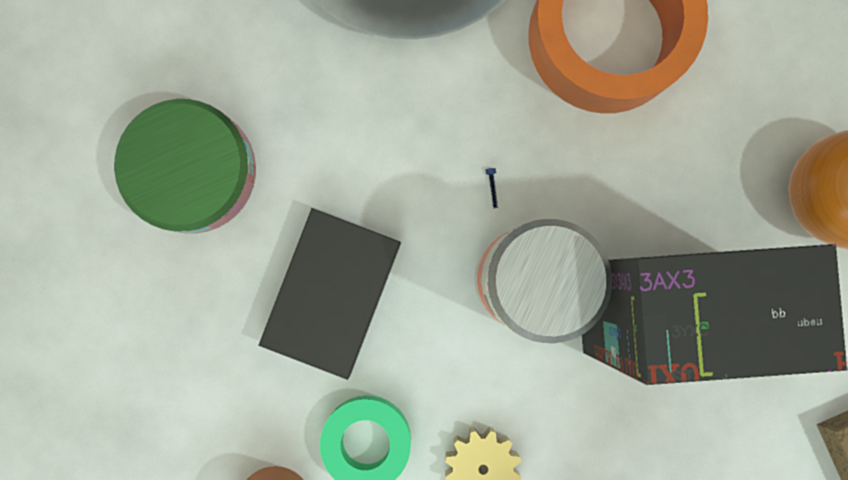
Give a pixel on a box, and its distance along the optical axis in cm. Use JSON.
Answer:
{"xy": [722, 315], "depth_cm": 40.2}

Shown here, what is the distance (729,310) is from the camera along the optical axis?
402mm

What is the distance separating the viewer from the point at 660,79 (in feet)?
1.705

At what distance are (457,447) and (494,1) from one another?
29.0 centimetres

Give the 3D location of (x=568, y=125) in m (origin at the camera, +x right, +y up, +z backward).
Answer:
(0.097, 0.077, -0.567)

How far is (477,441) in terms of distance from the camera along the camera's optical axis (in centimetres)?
54.2

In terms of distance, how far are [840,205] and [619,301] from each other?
16.6 centimetres

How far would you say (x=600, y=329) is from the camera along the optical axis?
0.498 metres

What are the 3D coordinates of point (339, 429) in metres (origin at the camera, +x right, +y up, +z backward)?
(-0.054, -0.122, -0.540)

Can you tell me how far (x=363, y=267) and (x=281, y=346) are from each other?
7.3 centimetres

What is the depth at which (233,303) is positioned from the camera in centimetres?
56.2

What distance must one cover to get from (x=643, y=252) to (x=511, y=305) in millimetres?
162

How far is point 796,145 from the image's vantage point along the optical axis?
0.567m

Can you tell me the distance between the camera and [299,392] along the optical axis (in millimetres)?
560

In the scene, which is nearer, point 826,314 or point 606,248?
point 826,314

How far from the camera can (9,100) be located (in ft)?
1.859

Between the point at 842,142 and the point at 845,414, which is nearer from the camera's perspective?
the point at 842,142

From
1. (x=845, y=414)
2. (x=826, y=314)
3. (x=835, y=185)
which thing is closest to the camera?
(x=826, y=314)
